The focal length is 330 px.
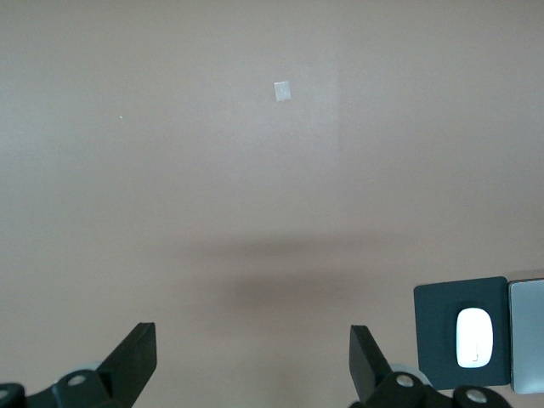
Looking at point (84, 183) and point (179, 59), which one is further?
point (84, 183)

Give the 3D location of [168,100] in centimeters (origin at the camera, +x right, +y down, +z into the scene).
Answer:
(-17.8, -18.0, 55.2)

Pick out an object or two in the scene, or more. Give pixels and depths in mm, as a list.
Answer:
- mouse [475,337]: 572 mm

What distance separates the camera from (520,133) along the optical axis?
535mm

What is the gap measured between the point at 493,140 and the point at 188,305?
0.597 meters

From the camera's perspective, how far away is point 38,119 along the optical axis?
0.565 meters

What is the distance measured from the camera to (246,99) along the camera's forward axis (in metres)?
0.546

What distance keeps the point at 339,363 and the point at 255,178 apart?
0.371 m

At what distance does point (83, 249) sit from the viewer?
0.594 metres

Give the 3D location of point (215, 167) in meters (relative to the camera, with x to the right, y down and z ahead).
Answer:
(-0.101, -0.070, 0.564)

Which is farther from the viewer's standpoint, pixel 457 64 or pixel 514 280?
pixel 514 280

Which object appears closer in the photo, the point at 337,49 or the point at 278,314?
the point at 337,49

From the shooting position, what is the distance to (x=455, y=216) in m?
0.558

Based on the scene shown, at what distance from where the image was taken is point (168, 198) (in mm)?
575

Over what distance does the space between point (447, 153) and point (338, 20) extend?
0.917 feet

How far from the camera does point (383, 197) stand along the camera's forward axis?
1.833 ft

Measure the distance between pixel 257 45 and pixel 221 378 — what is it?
0.597 meters

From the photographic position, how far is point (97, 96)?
556 mm
